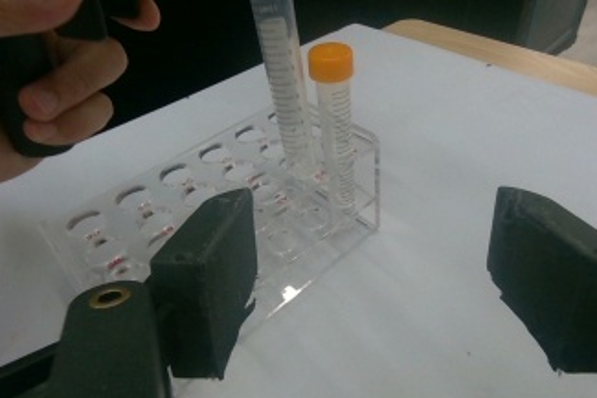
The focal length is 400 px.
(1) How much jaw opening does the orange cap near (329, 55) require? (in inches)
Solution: around 0.8 inches
